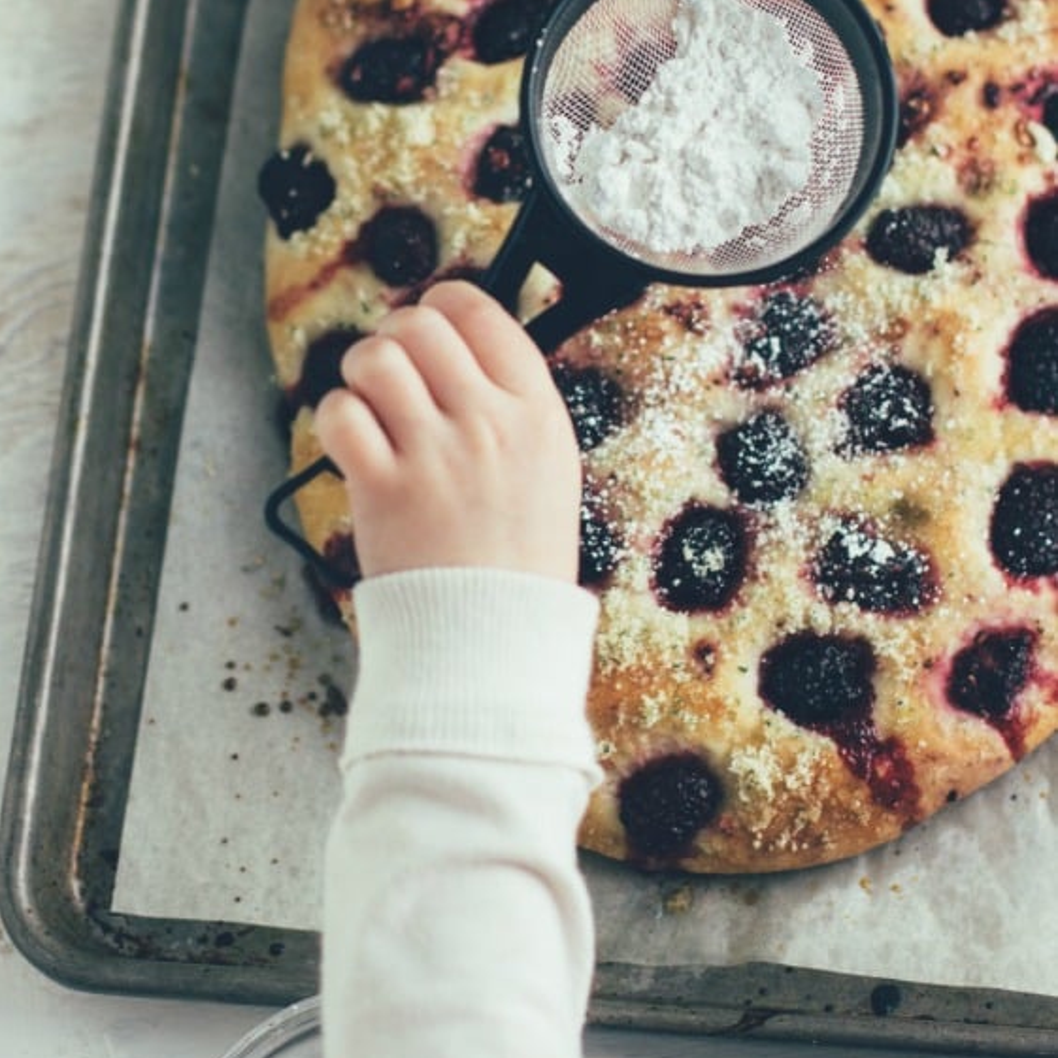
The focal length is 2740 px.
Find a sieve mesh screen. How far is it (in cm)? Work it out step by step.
Pixel: (630, 72)
Edges: (559, 46), (849, 189)
Size in the image = √((849 - 559)² + (189 - 46)²) = 323 px
Actual size ≈ 6.6 cm
Depth = focal length · actual size / size in the image = 2740 · 6.6 / 323 = 56.0 cm
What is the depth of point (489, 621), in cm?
53.0
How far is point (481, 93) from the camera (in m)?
0.652
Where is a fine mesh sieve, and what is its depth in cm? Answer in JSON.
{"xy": [621, 76], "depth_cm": 56.1}
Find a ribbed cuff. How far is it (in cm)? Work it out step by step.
Pixel: (474, 666)
Edges: (361, 659), (589, 674)
Size in the image = √((589 - 361)² + (674 - 659)²) = 228 px
Actual size ≈ 4.4 cm
Depth = focal length · actual size / size in the image = 2740 · 4.4 / 228 = 52.9 cm
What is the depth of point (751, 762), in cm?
61.8
